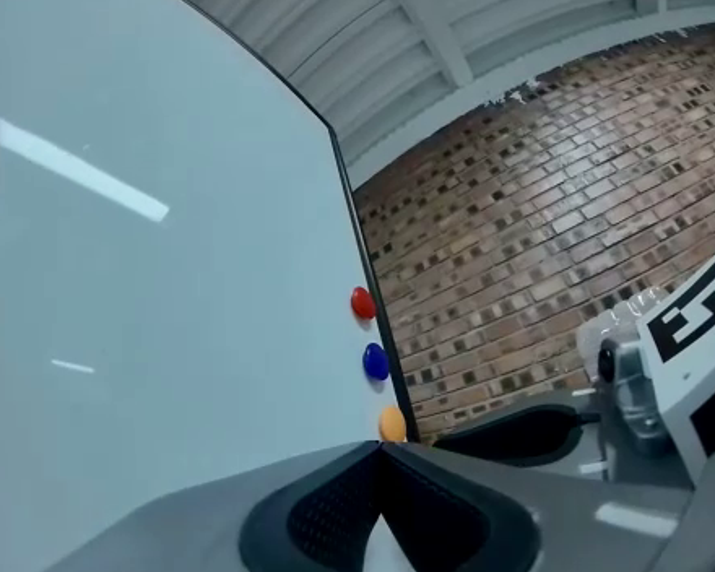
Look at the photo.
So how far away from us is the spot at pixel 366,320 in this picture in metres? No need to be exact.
Its depth is about 0.20 m.

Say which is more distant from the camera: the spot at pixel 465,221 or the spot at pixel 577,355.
The spot at pixel 465,221 is more distant.

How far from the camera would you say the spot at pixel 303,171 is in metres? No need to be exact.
Its depth is about 0.24 m.

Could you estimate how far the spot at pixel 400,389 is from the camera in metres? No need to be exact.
0.20 m from the camera.

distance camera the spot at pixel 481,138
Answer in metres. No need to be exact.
About 0.98 m from the camera.

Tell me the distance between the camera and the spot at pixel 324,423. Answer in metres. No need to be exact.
The camera is 0.13 m from the spot at pixel 324,423.

